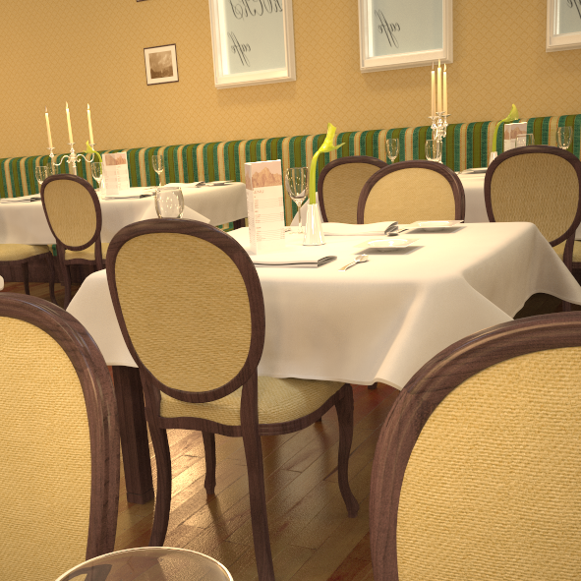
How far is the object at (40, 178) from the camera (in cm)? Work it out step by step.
Edges: (41, 166), (41, 189)
Physical size ≈ 15.9 cm
Size in the image = 189 - 166 = 23 px
Focal length ≈ 870 px
Distance = focal length · physical size / size in the image = 870 · 15.9 / 23 = 601.4 cm
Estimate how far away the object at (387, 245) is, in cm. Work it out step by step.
Edges: (361, 249), (421, 244)
Physical size ≈ 17.7 cm
Size in the image = √((421 - 361)² + (249 - 244)²) = 60 px
Distance = focal length · physical size / size in the image = 870 · 17.7 / 60 = 256.6 cm
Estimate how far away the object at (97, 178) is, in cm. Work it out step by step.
Edges: (97, 161), (100, 196)
Physical size ≈ 22.7 cm
Size in the image = √((100 - 97)² + (196 - 161)²) = 35 px
Distance = focal length · physical size / size in the image = 870 · 22.7 / 35 = 564.3 cm
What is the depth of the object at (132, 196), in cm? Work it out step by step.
Edges: (105, 199), (154, 194)
Physical size ≈ 31.6 cm
Size in the image = √((154 - 105)² + (199 - 194)²) = 49 px
Distance = focal length · physical size / size in the image = 870 · 31.6 / 49 = 561.1 cm
